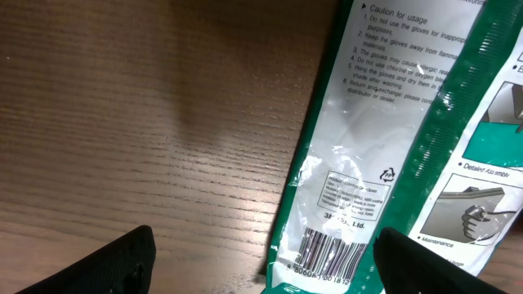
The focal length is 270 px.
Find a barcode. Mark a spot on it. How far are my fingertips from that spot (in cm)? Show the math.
Where the fingertips would meet: pixel (260, 241), depth ≈ 9.5 cm
Barcode: pixel (329, 257), depth ≈ 15.2 cm
Ahead = object depth - fingertip depth = 15.2 - 9.5 = 5.7 cm
Right of the fingertips ≈ 3.9 cm
Down from the fingertips ≈ 3.0 cm
Distance = √(ahead² + right² + down²) = √(5.7² + 3.9² + 3.0²) = 7.5 cm
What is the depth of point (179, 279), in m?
0.171
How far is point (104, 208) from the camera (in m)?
0.152
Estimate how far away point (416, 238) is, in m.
0.146
